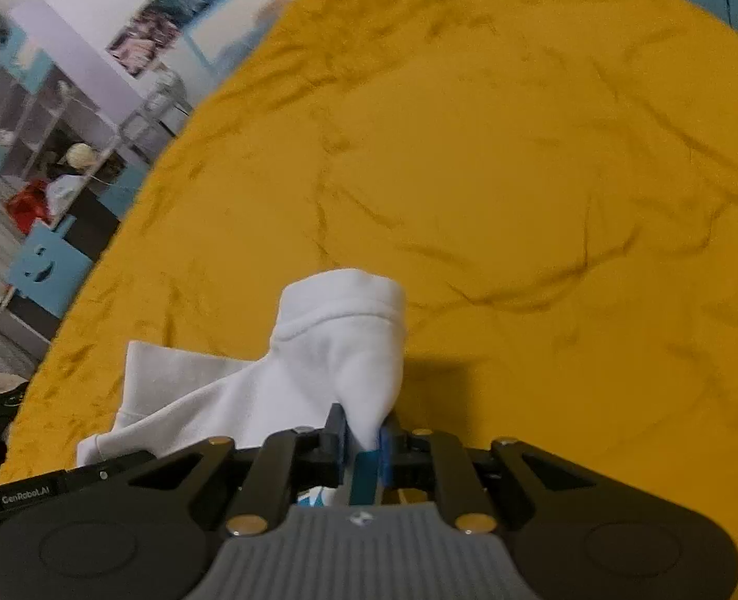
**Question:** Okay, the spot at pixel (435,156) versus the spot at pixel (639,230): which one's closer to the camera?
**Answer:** spot at pixel (639,230)

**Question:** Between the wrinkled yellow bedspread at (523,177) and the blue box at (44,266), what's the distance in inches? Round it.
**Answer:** 86

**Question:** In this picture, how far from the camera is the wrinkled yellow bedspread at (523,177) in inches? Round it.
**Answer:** 11

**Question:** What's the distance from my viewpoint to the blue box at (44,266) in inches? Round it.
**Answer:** 59

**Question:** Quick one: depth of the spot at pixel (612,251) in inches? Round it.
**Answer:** 8

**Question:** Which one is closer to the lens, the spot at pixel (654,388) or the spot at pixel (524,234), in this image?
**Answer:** spot at pixel (654,388)

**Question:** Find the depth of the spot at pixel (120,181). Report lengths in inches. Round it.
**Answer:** 69

